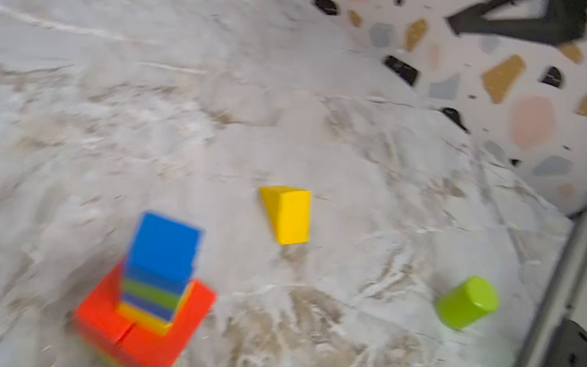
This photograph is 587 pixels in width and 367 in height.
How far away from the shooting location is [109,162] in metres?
0.325

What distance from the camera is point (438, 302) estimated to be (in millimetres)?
372

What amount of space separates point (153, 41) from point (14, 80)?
0.485 feet

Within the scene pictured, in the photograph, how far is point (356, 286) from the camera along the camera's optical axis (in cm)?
35.0

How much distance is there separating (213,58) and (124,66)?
10.0cm

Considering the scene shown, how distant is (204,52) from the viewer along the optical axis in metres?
0.463

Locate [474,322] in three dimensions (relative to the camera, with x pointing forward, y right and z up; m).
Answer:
(0.358, 0.147, -0.111)

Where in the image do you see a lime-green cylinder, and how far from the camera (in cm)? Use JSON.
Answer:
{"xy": [467, 302], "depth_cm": 34.5}

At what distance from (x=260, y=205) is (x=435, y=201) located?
0.663ft

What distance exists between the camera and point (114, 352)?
211mm

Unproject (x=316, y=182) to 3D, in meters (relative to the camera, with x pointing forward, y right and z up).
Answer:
(0.407, 0.019, -0.002)

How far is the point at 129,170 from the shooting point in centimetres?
32.8

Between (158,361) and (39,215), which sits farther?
(39,215)

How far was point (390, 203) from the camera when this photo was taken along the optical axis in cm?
43.1

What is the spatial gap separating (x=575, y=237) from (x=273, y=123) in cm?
37.5

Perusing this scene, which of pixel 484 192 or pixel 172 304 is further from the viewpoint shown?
pixel 484 192

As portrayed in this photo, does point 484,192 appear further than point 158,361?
Yes

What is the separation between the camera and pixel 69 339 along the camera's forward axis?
0.753 feet
